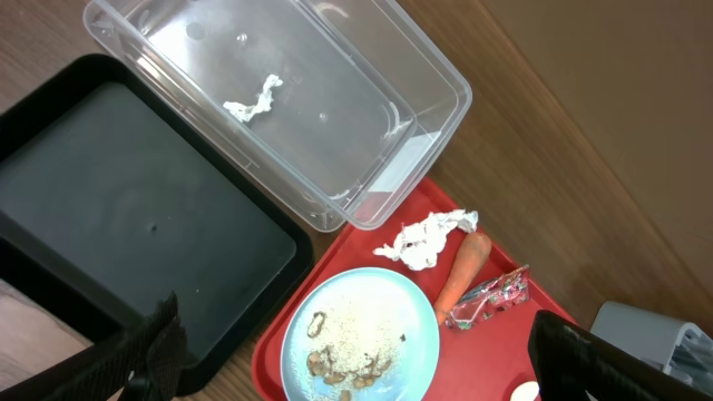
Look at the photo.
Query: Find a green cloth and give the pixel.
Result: Not in frame
Query: Where in the image do you see a black tray, and how far from the camera (in centimetres)?
Result: (123,223), 33.5 cm
